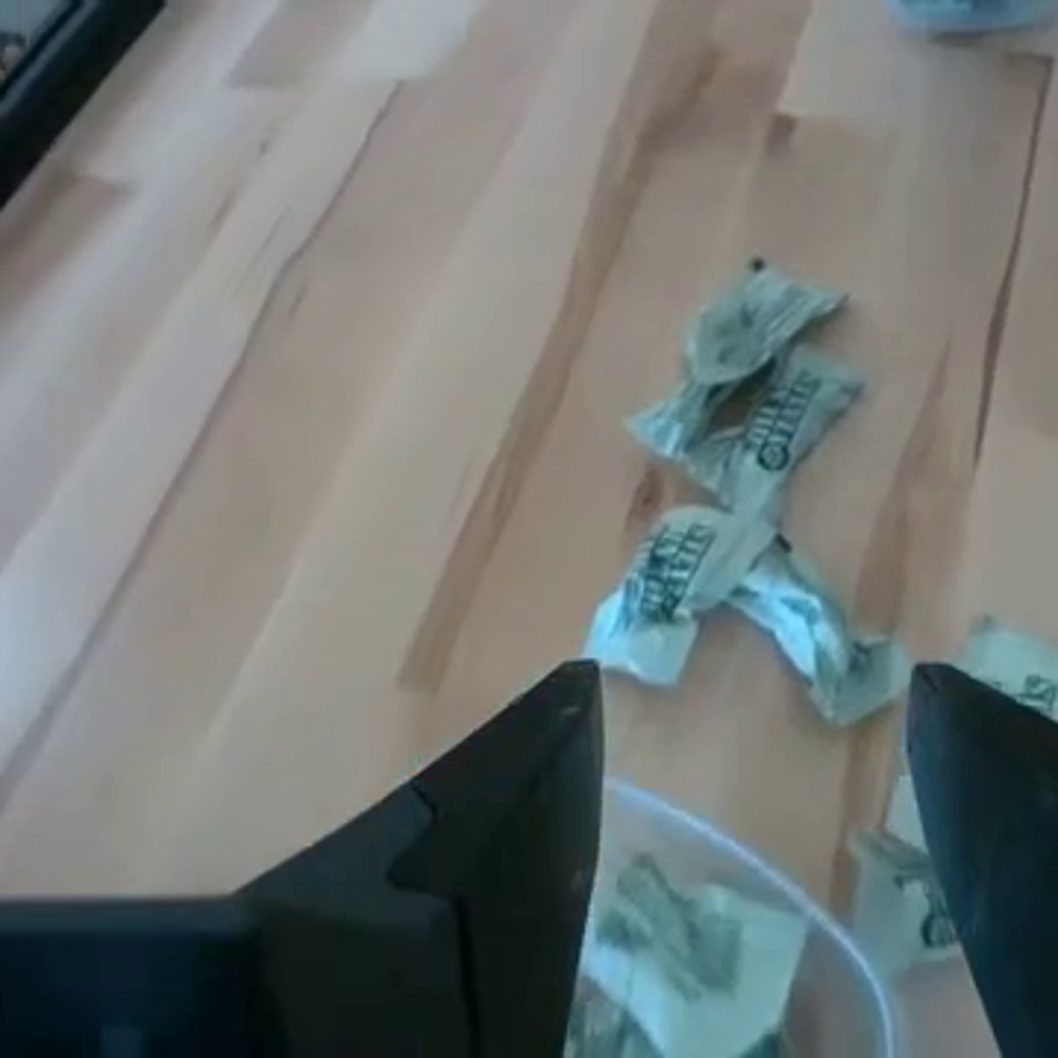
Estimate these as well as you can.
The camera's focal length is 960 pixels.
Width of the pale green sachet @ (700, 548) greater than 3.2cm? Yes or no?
no
